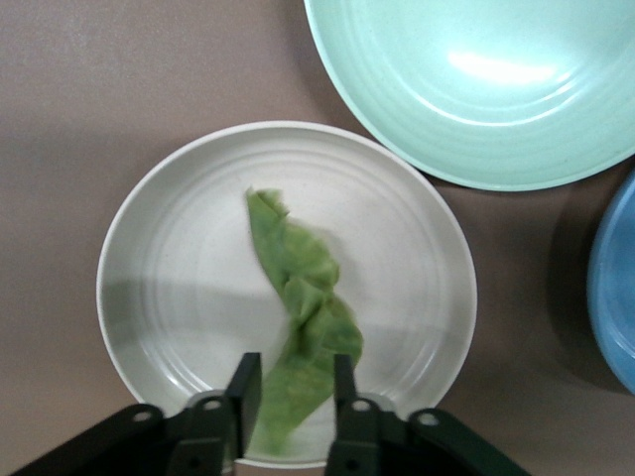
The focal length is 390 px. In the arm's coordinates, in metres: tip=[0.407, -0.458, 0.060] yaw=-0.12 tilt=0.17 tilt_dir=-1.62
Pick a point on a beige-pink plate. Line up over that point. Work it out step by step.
Beige-pink plate: pixel (168, 297)
Where the gripper would land: (300, 329)
Offset right in the image ≈ -0.075 m
Offset up in the image ≈ 0.019 m
Image right, in the arm's axes = (cos(yaw), sin(yaw)) = (cos(-0.12), sin(-0.12)) = (0.993, -0.120)
Image up, in the arm's axes = (-sin(yaw), cos(yaw)) = (0.120, 0.993)
Move = offset right * image right + offset up * image up = -0.075 * (0.993, -0.120) + 0.019 * (0.120, 0.993) = (-0.072, 0.028) m
Target = tip + move = (0.407, -0.458) + (-0.072, 0.028) = (0.335, -0.430) m
Distance to move = sqrt((-0.072)^2 + 0.028^2) = 0.077 m
Already lined up (within 0.02 m)? 0.077 >= 0.02, so no
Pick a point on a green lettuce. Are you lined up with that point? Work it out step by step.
Green lettuce: pixel (303, 297)
Where the gripper would land: (300, 329)
Offset right in the image ≈ 0.002 m
Offset up in the image ≈ 0.019 m
Image right, in the arm's axes = (cos(yaw), sin(yaw)) = (cos(-0.12), sin(-0.12)) = (0.993, -0.120)
Image up, in the arm's axes = (-sin(yaw), cos(yaw)) = (0.120, 0.993)
Move = offset right * image right + offset up * image up = 0.002 * (0.993, -0.120) + 0.019 * (0.120, 0.993) = (0.004, 0.019) m
Target = tip + move = (0.407, -0.458) + (0.004, 0.019) = (0.411, -0.439) m
Distance to move = sqrt(0.004^2 + 0.019^2) = 0.019 m
Lined up (within 0.02 m)? 0.019 < 0.02, so yes
